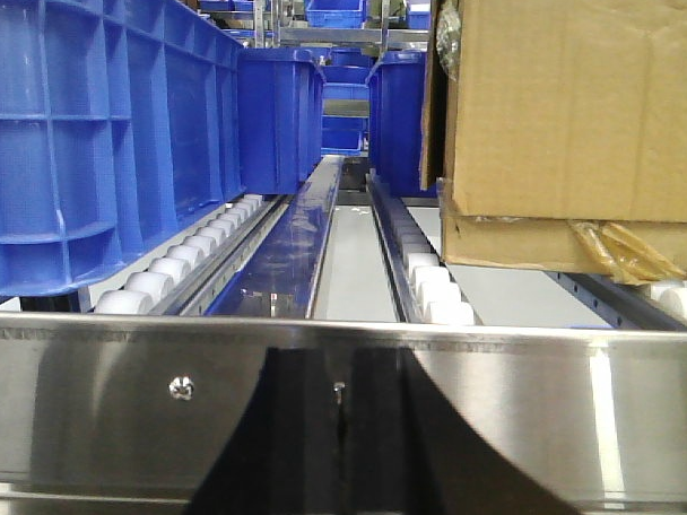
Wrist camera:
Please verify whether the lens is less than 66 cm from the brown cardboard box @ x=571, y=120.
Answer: Yep.
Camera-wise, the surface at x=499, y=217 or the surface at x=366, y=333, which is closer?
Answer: surface at x=366, y=333
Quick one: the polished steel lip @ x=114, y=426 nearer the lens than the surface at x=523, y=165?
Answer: Yep.
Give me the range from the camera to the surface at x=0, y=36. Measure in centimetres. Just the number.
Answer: 22.8
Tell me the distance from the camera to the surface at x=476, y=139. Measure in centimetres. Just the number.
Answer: 33.8
